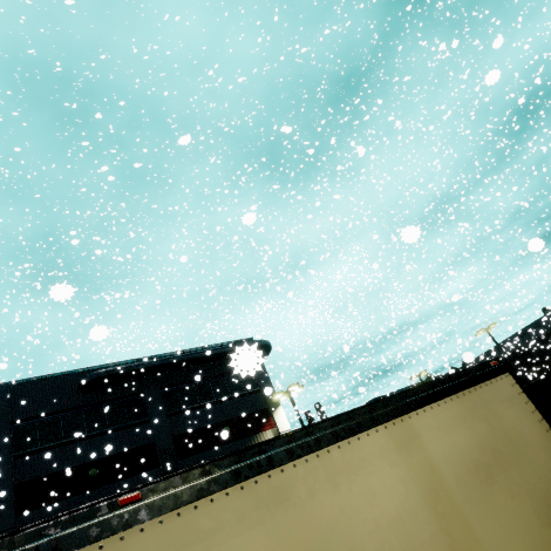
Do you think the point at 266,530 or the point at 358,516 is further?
the point at 358,516

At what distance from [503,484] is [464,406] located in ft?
2.63

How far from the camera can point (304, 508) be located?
9.19ft

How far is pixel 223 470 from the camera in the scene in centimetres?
275

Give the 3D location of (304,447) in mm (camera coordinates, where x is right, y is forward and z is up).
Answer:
(240, 3103, -1449)

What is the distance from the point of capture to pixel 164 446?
72.3 ft

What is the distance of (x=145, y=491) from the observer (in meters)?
2.50

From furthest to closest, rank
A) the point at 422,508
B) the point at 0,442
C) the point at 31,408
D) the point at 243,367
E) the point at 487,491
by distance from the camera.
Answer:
the point at 31,408, the point at 0,442, the point at 487,491, the point at 422,508, the point at 243,367

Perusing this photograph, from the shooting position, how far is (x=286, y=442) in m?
3.12

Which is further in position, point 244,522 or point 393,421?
point 393,421

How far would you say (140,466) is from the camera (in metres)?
21.0

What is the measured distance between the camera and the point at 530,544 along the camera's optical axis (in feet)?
11.1

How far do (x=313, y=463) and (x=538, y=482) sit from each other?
105 inches

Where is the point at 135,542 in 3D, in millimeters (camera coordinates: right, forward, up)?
(-876, 2278, -1670)

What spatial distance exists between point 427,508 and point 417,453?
0.47 m

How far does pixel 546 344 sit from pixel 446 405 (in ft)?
180

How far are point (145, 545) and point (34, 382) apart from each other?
23987 mm

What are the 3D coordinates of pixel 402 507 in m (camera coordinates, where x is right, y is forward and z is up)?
(1.08, 3.12, -1.97)

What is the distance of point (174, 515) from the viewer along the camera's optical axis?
245 centimetres

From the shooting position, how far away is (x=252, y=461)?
2.86m

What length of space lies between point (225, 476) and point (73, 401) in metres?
23.2

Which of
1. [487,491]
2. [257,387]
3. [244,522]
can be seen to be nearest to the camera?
[244,522]

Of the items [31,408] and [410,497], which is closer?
[410,497]
